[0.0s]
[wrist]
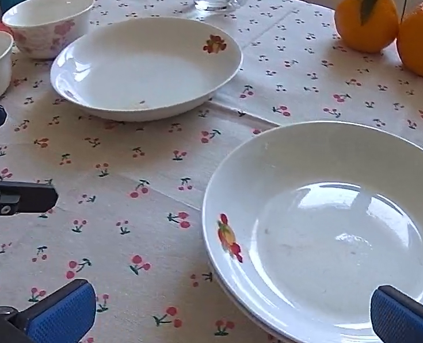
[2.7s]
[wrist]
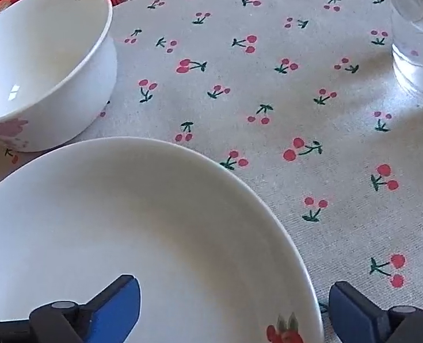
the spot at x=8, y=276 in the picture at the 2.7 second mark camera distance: 171 mm.
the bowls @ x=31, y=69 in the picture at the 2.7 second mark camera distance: 261 mm.
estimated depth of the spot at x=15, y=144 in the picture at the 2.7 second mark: 213 mm.
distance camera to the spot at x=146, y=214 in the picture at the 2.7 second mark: 171 mm.
